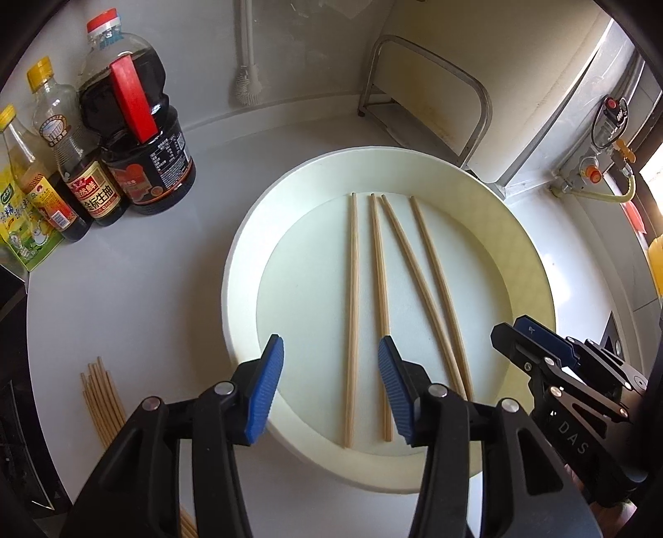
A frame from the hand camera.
> Depth ordering question: the point at column 327, row 73 in front of the point at column 483, row 345 relative to the camera? Write 1 for yes and 0 for no.
0
> the camera and the point at column 206, row 167 more than 20 inches apart? Write 1 for yes and 0 for no.
0
> Find which of the point at column 192, row 264 and the point at column 255, row 265 lies farther from the camera.
The point at column 192, row 264
> Could you figure out which of the point at column 446, row 231 and the point at column 355, row 277 is farther away?
The point at column 446, row 231
> How far off is the point at column 206, row 167 from the point at column 483, row 345? Roughly is fine.
16 inches
> Please determine how far apart the point at column 192, row 264 and the point at column 355, row 277 are. Roughly is fine.
7 inches
